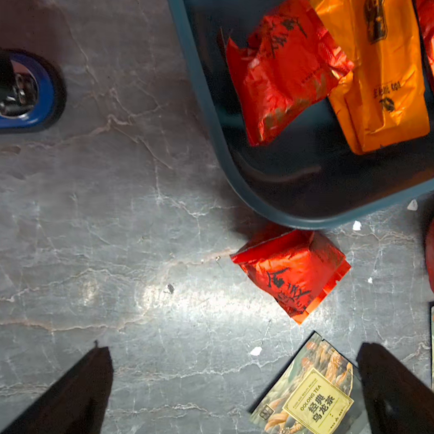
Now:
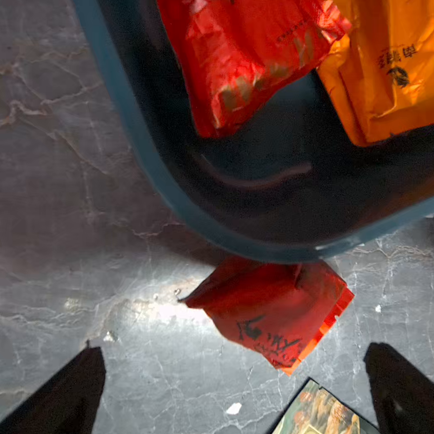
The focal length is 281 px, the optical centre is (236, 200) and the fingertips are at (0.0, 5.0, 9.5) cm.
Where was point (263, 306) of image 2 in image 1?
[286, 262]
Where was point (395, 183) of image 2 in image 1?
[383, 179]
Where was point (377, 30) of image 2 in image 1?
[373, 71]
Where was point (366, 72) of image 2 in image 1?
[364, 99]
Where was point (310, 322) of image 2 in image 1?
[318, 279]
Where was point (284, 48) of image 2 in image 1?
[306, 87]
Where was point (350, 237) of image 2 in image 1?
[350, 213]
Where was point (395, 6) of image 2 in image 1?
[385, 54]
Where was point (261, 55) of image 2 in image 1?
[291, 92]
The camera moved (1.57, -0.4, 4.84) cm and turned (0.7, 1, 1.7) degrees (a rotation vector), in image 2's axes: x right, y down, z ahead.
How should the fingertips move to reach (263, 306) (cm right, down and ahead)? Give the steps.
In image 1: (286, 262)
Lens distortion: small
With the camera's turn undone = (286, 262) rotated by (-0.7, -1, -1.7) degrees = (283, 264)
Parallax in y = 264 - 306 = -42 px
Pixels from centre = 264 - 200 = 64 px
Depth = (focal length * move down - pixels from centre * move ahead) / parallax = (281 * (-0.4) - 64 * 4.84) / (-42) = (-112.4 - 309.76) / (-42) = -422.16 / (-42) = 10.1 cm
Right of the camera: about 1.0 cm
Down from the camera: about 3.5 cm
From the fingertips = (right, down, depth) - fingertips = (1.0, 3.5, 10.1) - (0.0, 5.0, 9.5) = (1.0, -1.5, 0.6) cm
Would closing now pinch that exact spot? maybe
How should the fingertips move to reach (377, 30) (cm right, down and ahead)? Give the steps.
In image 1: (373, 71)
Lens distortion: small
With the camera's turn undone = (373, 71) rotated by (-0.7, -1, -1.7) degrees = (362, 72)
Parallax in y = 72 - 30 = 42 px
Pixels from centre = 72 - 200 = -128 px
Depth = (focal length * move down - pixels from centre * move ahead) / parallax = (281 * (-0.4) - (-128) * 4.84) / 42 = (-112.4 - (-619.52)) / 42 = 507.12 / 42 = 12.1 cm
Right of the camera: about 6.1 cm
Down from the camera: about -6.9 cm
From the fingertips = (right, down, depth) - fingertips = (6.1, -6.9, 12.1) - (0.0, 5.0, 9.5) = (6.1, -11.9, 2.6) cm
Would closing now pinch that exact spot? no
